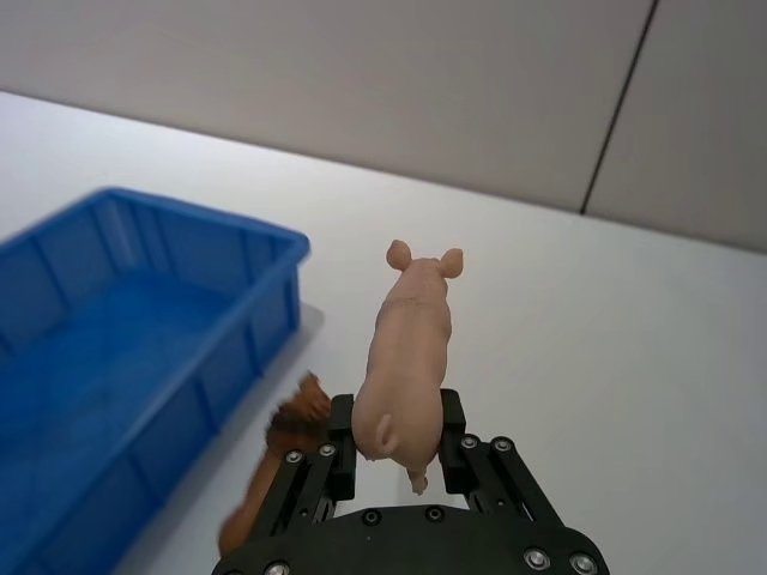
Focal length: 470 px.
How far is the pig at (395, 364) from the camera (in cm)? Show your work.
Actual size: about 2.7 cm
Opposite edges: (368, 361), (445, 372)
Size in pixels = sqrt((445 - 368)^2 + (372 - 361)^2) = 78 px
Distance = focal length * actual size / size in pixels = 470 * 2.7 / 78 = 16.3 cm
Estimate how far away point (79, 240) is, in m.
0.339
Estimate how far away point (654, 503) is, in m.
0.257
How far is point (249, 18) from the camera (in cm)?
51.0
